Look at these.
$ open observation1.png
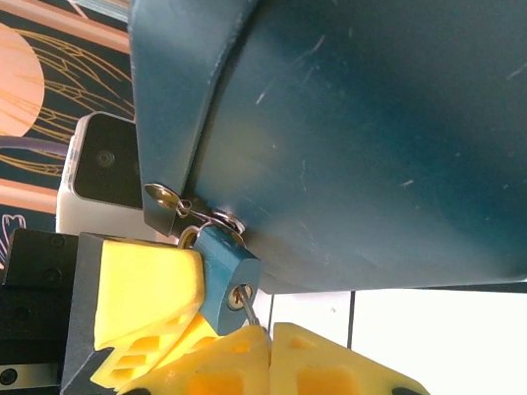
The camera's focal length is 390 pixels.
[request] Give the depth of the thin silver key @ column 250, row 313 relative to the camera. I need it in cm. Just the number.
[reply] 11.0
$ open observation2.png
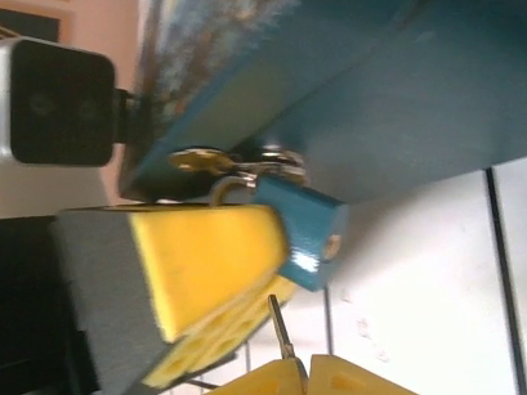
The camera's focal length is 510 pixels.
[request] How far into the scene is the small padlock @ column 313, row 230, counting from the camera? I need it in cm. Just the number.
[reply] 12.7
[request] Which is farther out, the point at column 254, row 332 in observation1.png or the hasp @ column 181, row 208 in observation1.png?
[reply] hasp @ column 181, row 208 in observation1.png
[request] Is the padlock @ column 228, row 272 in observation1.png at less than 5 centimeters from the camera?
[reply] Nope
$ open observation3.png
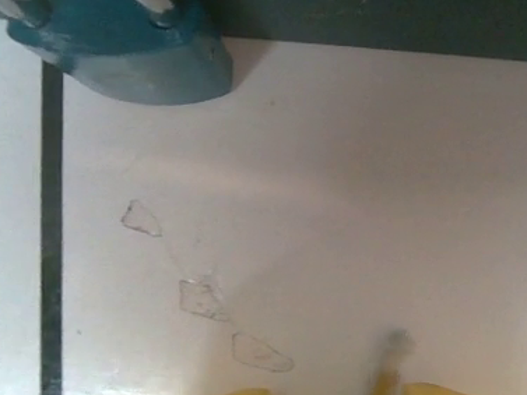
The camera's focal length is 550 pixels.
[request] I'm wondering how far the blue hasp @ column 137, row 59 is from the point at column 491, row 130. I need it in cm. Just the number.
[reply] 5.6
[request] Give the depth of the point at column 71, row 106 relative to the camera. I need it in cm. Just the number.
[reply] 10.0
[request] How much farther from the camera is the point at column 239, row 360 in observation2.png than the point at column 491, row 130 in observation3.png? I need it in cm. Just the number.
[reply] 23.0
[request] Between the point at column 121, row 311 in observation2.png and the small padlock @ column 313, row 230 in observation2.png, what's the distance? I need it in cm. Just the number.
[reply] 5.6
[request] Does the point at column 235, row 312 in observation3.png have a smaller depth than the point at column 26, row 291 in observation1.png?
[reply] Yep
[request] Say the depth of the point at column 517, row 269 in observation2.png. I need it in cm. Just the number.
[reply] 13.3
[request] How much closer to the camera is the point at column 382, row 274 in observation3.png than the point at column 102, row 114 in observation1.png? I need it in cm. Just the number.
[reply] 8.7
